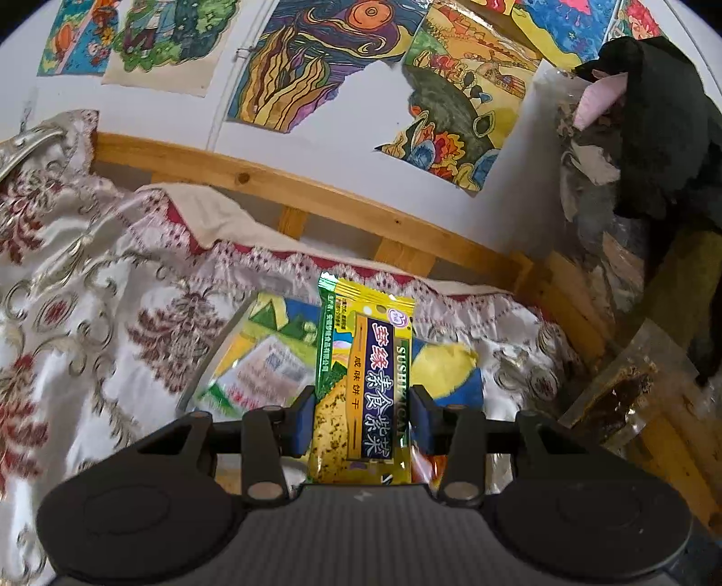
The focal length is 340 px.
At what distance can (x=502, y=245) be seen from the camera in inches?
28.44

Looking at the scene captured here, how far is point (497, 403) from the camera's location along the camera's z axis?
433 millimetres

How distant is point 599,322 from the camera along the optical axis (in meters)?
0.52

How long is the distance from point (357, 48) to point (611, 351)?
636 mm

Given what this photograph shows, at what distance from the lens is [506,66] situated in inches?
19.60

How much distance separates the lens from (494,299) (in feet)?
1.99

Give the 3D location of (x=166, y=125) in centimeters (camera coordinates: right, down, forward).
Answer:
(-37.9, -36.0, 48.5)

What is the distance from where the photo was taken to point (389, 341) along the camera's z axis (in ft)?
0.55

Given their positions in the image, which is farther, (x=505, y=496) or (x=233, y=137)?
(x=233, y=137)

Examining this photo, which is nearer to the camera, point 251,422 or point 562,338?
point 251,422

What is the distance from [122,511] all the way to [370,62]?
66.7cm

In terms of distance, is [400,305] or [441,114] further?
[441,114]

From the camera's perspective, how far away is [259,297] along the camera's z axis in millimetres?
499

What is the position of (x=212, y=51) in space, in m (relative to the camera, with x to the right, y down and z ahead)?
(-0.279, -0.480, 0.424)

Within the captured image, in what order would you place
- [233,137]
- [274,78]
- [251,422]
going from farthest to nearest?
[233,137], [274,78], [251,422]

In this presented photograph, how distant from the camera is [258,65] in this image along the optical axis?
459 mm

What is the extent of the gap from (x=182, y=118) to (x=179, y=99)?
0.130ft

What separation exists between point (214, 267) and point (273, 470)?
51.6 cm

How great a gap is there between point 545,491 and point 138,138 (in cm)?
68.8

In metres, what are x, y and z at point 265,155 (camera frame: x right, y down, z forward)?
(-0.186, -0.296, 0.559)

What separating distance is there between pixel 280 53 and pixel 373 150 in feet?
0.87

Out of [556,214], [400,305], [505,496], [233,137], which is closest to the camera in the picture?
[505,496]

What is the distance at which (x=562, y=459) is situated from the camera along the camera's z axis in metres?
0.06
